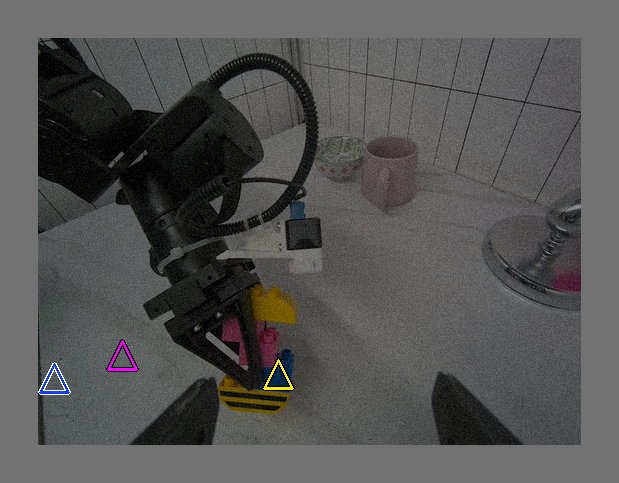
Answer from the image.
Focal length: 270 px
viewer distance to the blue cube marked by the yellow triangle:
246 mm
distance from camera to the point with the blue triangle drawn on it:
326 mm
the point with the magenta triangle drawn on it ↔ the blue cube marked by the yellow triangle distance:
219 mm
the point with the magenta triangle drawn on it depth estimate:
337 mm
